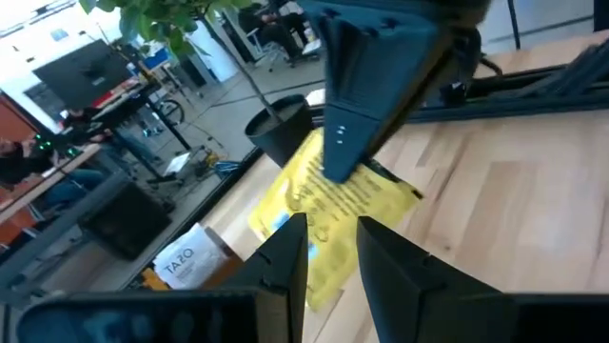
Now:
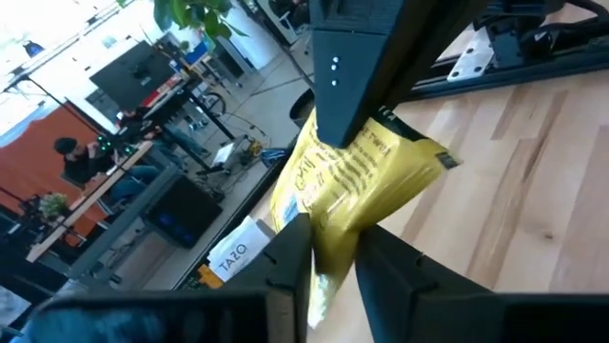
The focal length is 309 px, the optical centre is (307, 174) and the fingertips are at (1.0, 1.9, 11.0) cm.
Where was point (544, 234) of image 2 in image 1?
[444, 246]
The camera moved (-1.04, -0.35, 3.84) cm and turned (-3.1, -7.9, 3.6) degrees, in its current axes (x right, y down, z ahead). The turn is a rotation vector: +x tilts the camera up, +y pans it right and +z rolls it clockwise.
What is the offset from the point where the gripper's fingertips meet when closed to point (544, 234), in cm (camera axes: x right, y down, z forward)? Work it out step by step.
In image 1: (444, 246)
Lens distortion: small
Without the rotation = (444, 246) rotated by (3.1, 7.9, -3.6) degrees = (501, 223)
Disparity in x = 501 - 544 = -43 px
Pixels from centre = 501 - 307 = 194 px
Depth = (focal length * move right - pixels from centre * move ahead) / disparity = (309 * (-1.04) - 194 * 3.84) / (-43) = (-321.36 - 744.96) / (-43) = -1066.32 / (-43) = 24.8 cm
Right of the camera: about 19.3 cm
Down from the camera: about 4.9 cm
From the fingertips = (right, down, depth) - fingertips = (19.3, 4.9, 24.8) - (1.0, 1.9, 11.0) = (18.3, 3.0, 13.8) cm
Would closing now pinch that exact spot? no
